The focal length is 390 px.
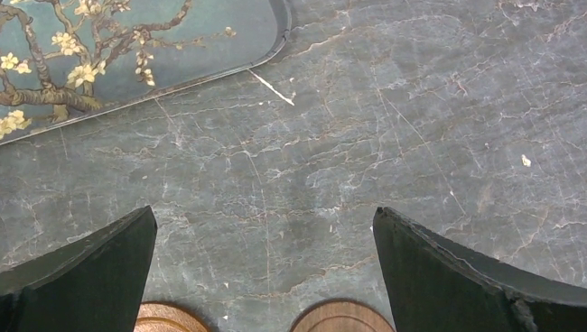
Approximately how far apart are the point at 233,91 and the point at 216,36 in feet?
0.172

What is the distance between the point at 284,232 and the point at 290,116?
97 millimetres

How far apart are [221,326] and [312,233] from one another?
3.92 inches

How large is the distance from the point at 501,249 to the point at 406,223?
9.49 inches

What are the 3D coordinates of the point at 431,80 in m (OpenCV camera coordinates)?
(0.119, -0.074, 0.349)

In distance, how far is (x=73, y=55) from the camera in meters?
0.324

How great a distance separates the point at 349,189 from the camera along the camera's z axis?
322 mm

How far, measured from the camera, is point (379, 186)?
32.4 cm

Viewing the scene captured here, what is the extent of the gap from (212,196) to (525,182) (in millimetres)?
258

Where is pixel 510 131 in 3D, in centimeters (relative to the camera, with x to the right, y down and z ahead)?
(18.4, -2.9, 34.3)

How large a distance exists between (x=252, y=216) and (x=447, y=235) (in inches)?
6.16

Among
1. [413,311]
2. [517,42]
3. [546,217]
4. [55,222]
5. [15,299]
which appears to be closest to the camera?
[15,299]

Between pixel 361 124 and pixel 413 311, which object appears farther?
pixel 361 124

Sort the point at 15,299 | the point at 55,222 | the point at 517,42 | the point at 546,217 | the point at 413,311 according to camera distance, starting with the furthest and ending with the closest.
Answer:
the point at 517,42
the point at 546,217
the point at 55,222
the point at 413,311
the point at 15,299

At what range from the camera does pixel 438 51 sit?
0.356 metres

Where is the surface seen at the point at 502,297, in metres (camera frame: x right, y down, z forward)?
(0.037, 0.023, 0.071)

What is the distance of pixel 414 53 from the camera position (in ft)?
1.161

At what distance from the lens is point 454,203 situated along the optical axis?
0.326 metres

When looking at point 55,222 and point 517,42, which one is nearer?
point 55,222

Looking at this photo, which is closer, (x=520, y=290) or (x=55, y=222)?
(x=520, y=290)

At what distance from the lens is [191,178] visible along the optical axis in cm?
31.4

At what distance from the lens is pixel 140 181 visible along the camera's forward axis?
31.0cm

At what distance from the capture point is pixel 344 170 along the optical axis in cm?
32.5
